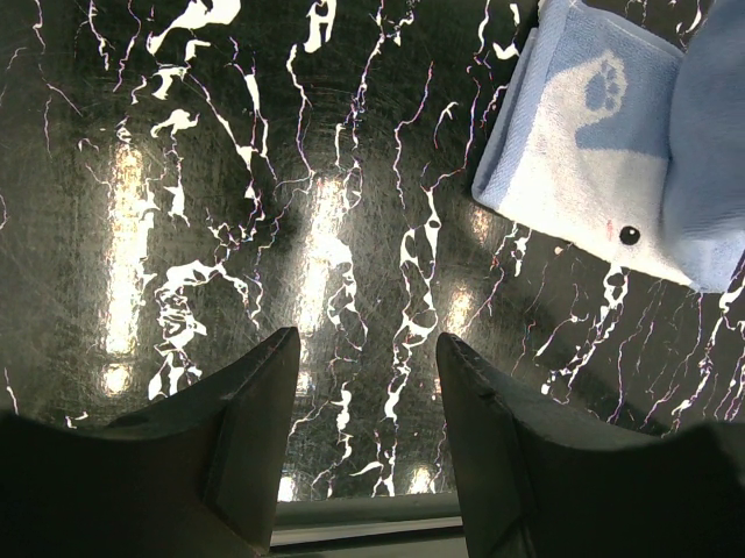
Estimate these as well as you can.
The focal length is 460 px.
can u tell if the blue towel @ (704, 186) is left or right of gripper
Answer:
Right
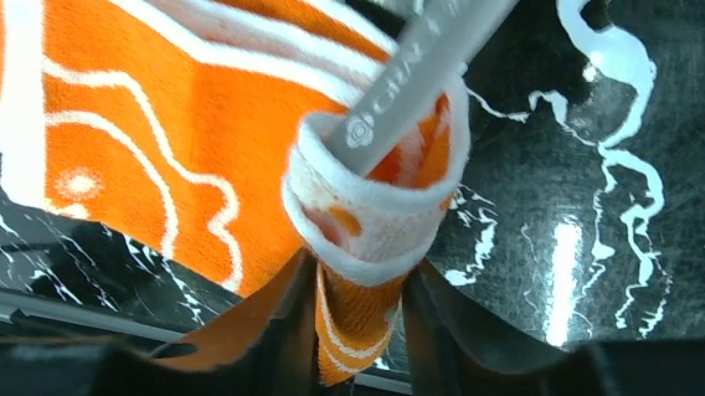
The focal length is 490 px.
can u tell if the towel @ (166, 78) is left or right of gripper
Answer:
Left
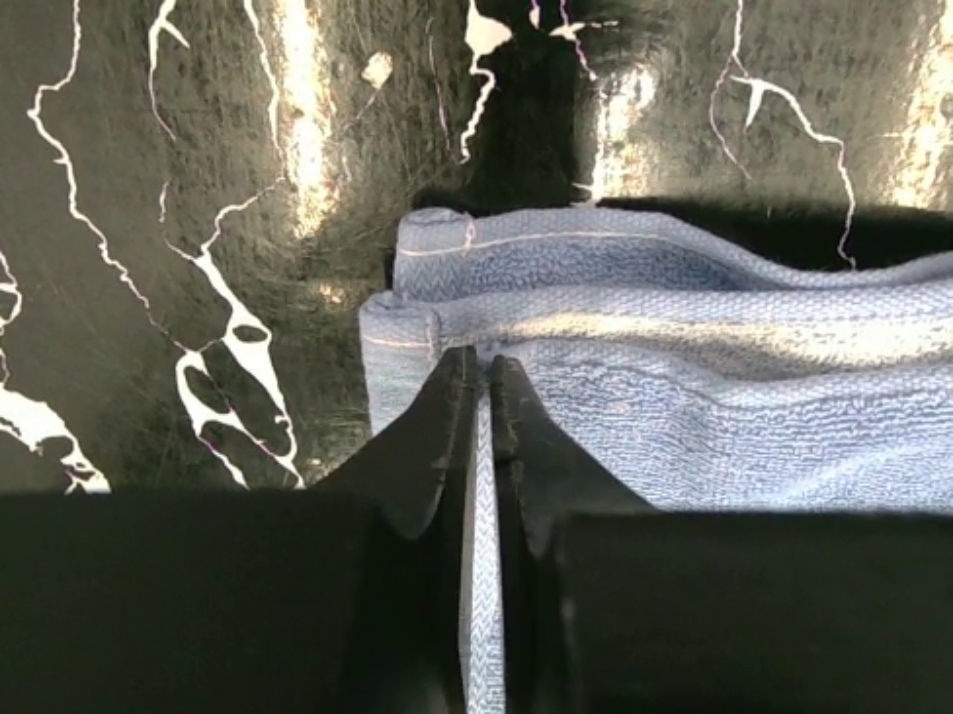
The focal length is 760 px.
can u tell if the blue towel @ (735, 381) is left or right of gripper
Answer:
Right
